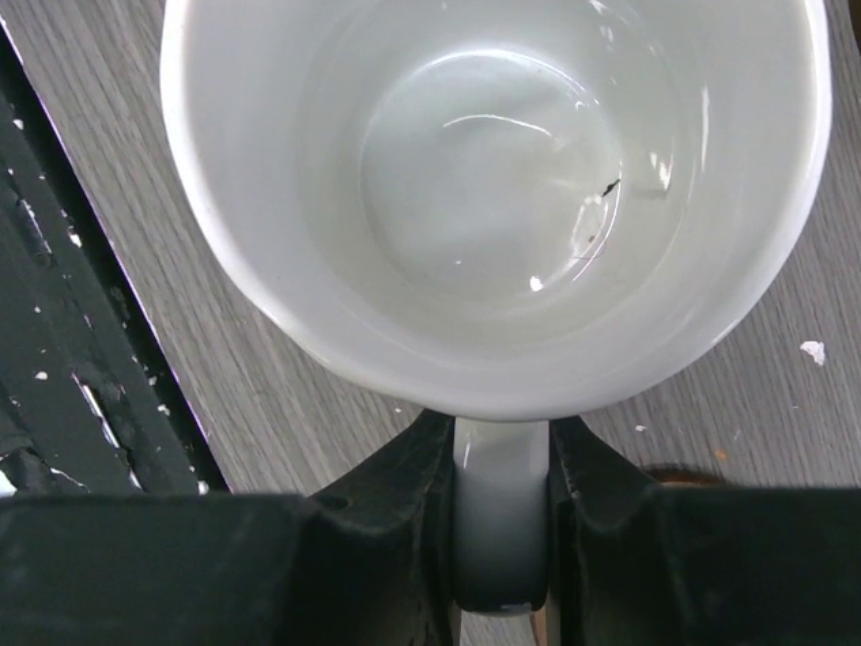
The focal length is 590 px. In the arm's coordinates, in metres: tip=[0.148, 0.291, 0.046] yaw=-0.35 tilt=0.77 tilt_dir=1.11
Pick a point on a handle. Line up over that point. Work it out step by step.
Handle: at (499, 449)
Where the gripper would land: (503, 398)
Offset right in the image ≈ -0.005 m
Offset up in the image ≈ 0.001 m
Image right, in the arm's axes = (cos(yaw), sin(yaw)) = (cos(-0.35), sin(-0.35)) = (0.939, -0.343)
Image up, in the arm's axes = (-sin(yaw), cos(yaw)) = (0.343, 0.939)
Move = offset right × image right + offset up × image up = -0.005 × (0.939, -0.343) + 0.001 × (0.343, 0.939) = (-0.004, 0.003) m
Target = tip + move = (0.148, 0.291) + (-0.004, 0.003) = (0.144, 0.294) m
Distance to move = √((-0.004)² + 0.003²) = 0.005 m
Lined up before the move (within 0.02 m)? 0.005 < 0.02, so yes
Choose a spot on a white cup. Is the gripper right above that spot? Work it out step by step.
White cup: at (499, 173)
Where the gripper would land: (503, 398)
Offset right in the image ≈ 0.000 m
Offset up in the image ≈ 0.056 m
Image right, in the arm's axes = (cos(yaw), sin(yaw)) = (cos(-0.35), sin(-0.35)) = (0.939, -0.343)
Image up, in the arm's axes = (-sin(yaw), cos(yaw)) = (0.343, 0.939)
Move = offset right × image right + offset up × image up = 0.000 × (0.939, -0.343) + 0.056 × (0.343, 0.939) = (0.019, 0.053) m
Target = tip + move = (0.148, 0.291) + (0.019, 0.053) = (0.167, 0.344) m
Distance to move = √(0.019² + 0.053²) = 0.056 m
Lined up (within 0.02 m)? 0.056 ≥ 0.02, so no
